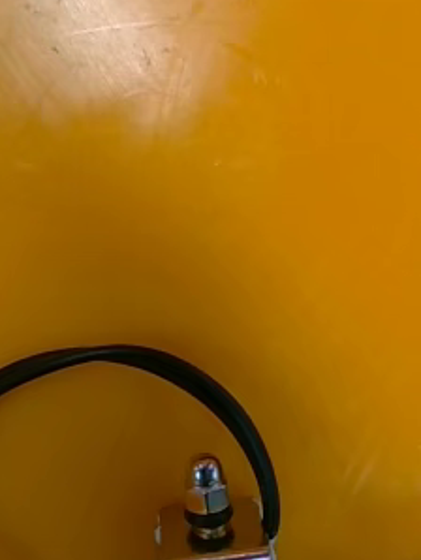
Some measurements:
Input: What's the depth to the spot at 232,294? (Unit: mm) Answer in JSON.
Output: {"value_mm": 97}
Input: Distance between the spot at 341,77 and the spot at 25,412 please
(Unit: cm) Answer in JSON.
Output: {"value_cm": 6}
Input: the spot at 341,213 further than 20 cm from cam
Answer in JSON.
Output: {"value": false}
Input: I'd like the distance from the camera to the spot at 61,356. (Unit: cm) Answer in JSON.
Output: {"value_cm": 9}
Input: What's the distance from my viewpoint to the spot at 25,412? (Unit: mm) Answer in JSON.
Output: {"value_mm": 96}
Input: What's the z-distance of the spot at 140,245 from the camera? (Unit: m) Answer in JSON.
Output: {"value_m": 0.09}
